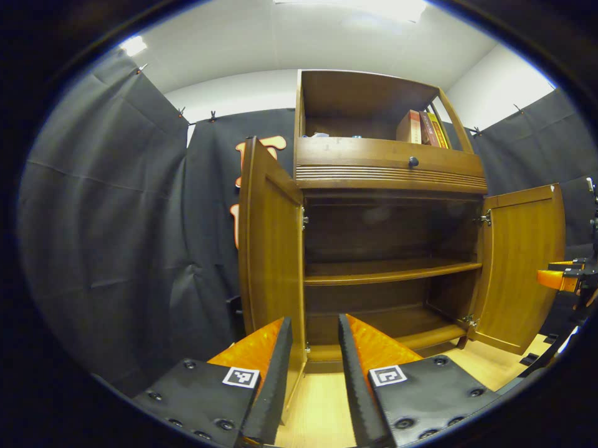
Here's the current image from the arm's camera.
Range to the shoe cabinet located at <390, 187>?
About 41.5 cm from the camera.
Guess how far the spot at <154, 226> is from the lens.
About 73.3 cm from the camera.
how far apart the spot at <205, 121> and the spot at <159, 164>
About 56.4 cm, straight-line.
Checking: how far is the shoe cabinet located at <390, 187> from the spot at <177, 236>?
Around 95.4 cm.
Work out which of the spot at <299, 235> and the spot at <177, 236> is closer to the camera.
Pretty sure it's the spot at <299, 235>.
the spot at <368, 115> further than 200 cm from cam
no
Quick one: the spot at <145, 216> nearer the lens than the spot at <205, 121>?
yes
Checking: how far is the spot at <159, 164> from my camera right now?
Looks like 77.2 cm.
